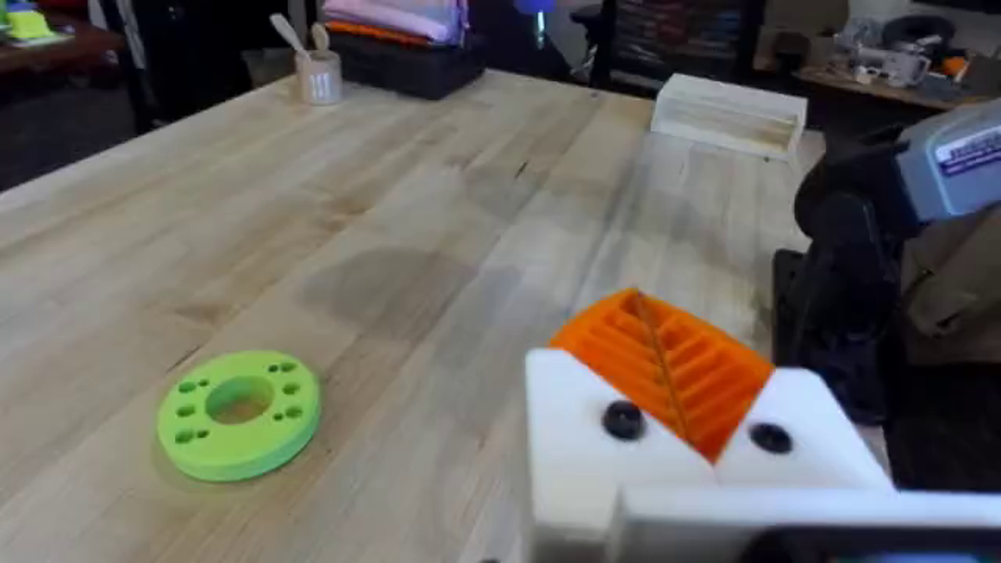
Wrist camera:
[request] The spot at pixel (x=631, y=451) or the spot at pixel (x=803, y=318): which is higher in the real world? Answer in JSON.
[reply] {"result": "spot at pixel (x=631, y=451)"}
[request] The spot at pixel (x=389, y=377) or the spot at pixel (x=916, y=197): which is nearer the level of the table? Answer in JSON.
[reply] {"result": "spot at pixel (x=389, y=377)"}
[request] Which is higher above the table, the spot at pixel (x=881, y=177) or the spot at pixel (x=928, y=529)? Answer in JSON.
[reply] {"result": "spot at pixel (x=928, y=529)"}
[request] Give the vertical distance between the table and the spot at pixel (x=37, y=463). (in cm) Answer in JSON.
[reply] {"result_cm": 0.0}
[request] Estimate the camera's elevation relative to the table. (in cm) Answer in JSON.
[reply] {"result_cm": 28.4}
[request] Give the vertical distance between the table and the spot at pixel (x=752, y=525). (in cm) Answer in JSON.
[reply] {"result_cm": 22.5}
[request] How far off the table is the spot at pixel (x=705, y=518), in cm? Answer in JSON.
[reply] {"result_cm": 22.6}
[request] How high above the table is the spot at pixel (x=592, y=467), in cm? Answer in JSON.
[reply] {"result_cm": 21.7}
